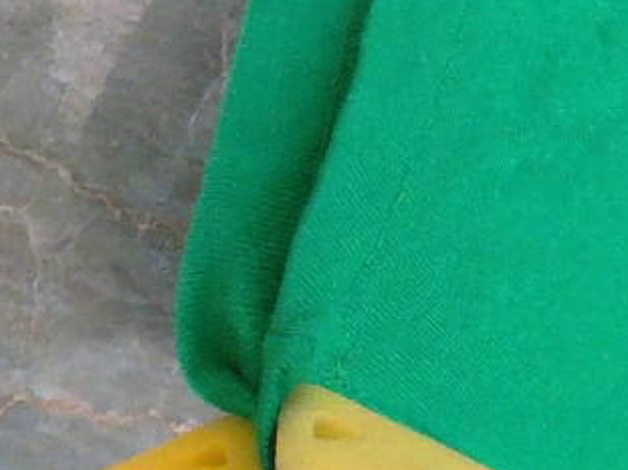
### Looking at this photo, what's the depth of point (485, 144)? (Unit: inches) Answer in JSON.
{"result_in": 6}

### At what distance from the camera does point (259, 424) appear? (Unit: inches) Answer in JSON.
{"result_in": 3}

### Looking at this photo, what's the depth of point (57, 122)? (Unit: inches) Answer in JSON.
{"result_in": 5}

### Please tell me whether point (31, 53) or point (513, 3) is farther from the camera. Answer in JSON.
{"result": "point (513, 3)"}

